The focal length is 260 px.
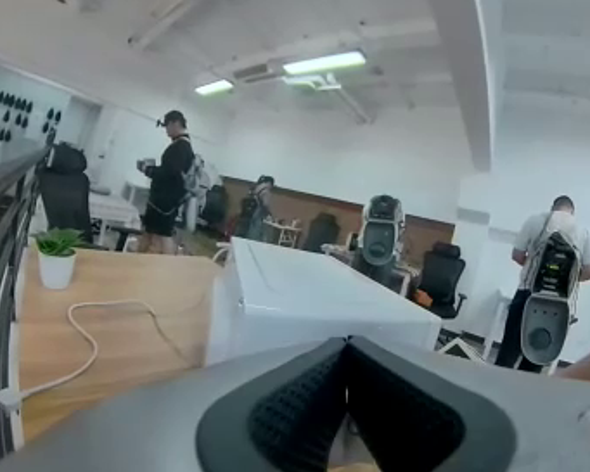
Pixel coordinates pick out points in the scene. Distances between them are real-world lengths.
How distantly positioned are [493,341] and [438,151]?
2.614 meters

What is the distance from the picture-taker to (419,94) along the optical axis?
3.101 meters

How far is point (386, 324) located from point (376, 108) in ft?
13.937

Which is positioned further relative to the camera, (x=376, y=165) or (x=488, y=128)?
(x=376, y=165)

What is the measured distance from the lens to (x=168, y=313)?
2.498ft

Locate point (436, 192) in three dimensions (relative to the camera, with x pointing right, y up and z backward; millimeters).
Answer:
(1877, 557, -3124)

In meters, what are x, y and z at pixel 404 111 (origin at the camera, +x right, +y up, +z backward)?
(1.627, 1.911, -3.491)

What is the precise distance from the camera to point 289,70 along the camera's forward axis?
3.023 m

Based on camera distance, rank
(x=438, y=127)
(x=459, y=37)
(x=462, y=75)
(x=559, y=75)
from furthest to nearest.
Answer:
(x=438, y=127)
(x=559, y=75)
(x=462, y=75)
(x=459, y=37)

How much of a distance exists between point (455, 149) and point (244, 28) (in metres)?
3.504

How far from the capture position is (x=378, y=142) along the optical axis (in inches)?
146.79

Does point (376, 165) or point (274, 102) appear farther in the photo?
point (274, 102)

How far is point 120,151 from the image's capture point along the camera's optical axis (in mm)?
5018

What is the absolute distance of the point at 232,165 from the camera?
18.993 ft

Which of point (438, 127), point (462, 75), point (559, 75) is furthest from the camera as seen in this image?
point (438, 127)

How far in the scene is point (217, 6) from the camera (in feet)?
9.081

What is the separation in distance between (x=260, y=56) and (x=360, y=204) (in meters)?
2.911

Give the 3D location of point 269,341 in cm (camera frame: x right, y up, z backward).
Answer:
(-3.1, -11.8, -29.2)

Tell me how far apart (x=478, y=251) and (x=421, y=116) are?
6.975 ft

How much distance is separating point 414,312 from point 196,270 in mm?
1082

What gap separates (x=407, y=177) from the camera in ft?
11.147

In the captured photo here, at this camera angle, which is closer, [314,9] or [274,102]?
[314,9]

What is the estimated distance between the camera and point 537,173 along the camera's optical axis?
224.7 cm
